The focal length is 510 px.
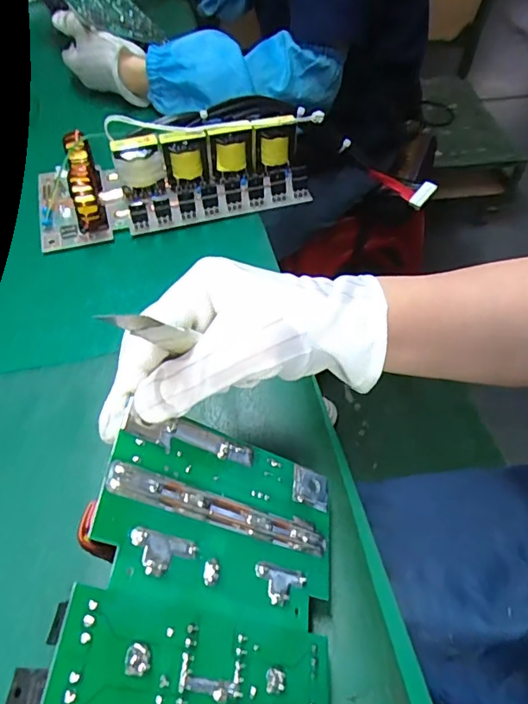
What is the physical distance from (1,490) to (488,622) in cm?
33.2

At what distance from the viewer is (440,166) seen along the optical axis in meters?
1.38

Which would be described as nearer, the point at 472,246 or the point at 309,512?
the point at 309,512

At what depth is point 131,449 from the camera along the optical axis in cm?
22.5

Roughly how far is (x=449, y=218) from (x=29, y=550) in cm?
149.2

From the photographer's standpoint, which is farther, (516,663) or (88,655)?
(516,663)

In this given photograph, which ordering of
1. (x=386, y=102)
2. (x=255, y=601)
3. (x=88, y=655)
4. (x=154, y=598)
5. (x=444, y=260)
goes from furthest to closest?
1. (x=444, y=260)
2. (x=386, y=102)
3. (x=255, y=601)
4. (x=154, y=598)
5. (x=88, y=655)

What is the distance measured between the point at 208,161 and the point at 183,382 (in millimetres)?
332

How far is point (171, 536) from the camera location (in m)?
0.22

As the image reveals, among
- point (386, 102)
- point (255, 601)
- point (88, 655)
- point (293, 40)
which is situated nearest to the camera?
point (88, 655)

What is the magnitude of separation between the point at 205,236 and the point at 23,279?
165mm

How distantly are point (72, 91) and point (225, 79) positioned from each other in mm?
229

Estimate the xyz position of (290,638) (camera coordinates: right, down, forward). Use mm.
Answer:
(12, 133, 235)

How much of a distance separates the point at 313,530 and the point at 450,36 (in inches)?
75.26

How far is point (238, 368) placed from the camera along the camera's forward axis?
0.23 metres

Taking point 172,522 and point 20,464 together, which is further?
point 20,464

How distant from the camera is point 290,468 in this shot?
27.9 cm

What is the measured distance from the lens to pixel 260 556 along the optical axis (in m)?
0.25

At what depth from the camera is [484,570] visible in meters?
0.36

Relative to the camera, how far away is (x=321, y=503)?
0.28 m

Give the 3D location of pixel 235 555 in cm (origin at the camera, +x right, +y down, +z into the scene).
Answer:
(-1.4, 9.5, 23.7)

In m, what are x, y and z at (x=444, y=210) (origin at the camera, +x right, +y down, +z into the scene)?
(0.533, -0.419, 1.491)

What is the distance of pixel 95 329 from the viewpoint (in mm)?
412
